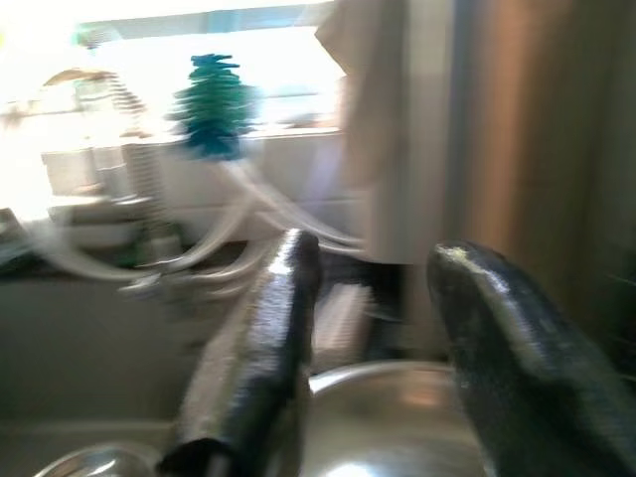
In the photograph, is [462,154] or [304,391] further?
[462,154]

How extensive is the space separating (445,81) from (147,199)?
0.344 m

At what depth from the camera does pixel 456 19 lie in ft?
0.659

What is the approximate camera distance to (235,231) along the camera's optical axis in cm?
44.5

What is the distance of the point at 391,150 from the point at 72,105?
0.345 metres

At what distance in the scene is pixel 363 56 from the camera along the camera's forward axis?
28.2 cm

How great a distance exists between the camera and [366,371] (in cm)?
20.6

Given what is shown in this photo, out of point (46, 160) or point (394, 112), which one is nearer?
point (394, 112)

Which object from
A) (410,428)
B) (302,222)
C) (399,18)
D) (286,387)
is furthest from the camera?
(302,222)

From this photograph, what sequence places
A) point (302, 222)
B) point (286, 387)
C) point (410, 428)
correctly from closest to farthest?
point (286, 387) < point (410, 428) < point (302, 222)

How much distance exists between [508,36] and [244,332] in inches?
7.66

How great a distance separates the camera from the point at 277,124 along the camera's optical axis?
1.448ft

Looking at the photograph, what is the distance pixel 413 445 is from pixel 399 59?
9.50 inches

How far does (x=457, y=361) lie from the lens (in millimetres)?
75

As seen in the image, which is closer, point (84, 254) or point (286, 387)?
point (286, 387)

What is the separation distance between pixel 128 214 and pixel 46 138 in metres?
0.119

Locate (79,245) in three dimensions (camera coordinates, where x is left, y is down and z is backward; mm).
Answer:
(278, 11, -451)

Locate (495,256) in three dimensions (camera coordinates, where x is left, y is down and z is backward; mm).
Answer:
(-34, 4, -78)

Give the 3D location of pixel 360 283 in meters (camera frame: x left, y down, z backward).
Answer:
(-0.034, 0.043, -0.355)

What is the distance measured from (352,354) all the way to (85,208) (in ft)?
1.116

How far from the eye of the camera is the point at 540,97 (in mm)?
193

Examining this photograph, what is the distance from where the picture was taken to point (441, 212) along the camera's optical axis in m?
0.234

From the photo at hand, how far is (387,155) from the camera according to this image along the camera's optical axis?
11.97 inches
